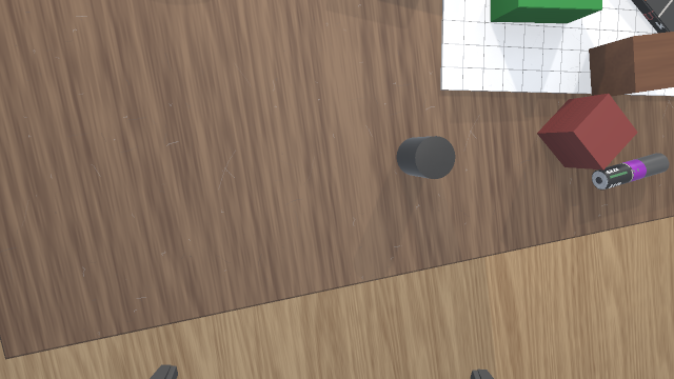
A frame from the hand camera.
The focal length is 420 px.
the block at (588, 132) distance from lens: 325 mm
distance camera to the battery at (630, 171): 366 mm
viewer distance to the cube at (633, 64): 324 mm
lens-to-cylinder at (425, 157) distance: 303 mm
